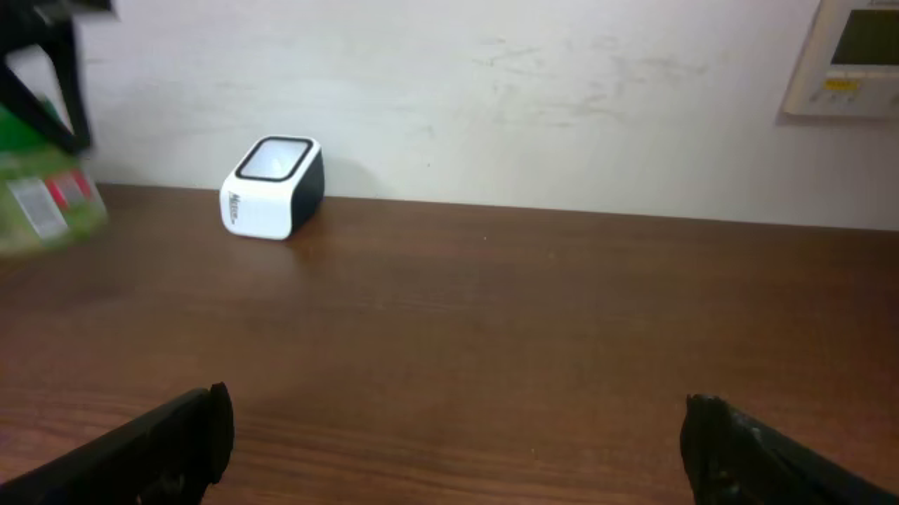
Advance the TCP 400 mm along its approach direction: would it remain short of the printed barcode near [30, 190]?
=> no
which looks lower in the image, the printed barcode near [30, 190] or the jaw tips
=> the jaw tips
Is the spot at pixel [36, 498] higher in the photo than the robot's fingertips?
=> no
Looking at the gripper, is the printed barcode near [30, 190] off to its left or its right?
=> left
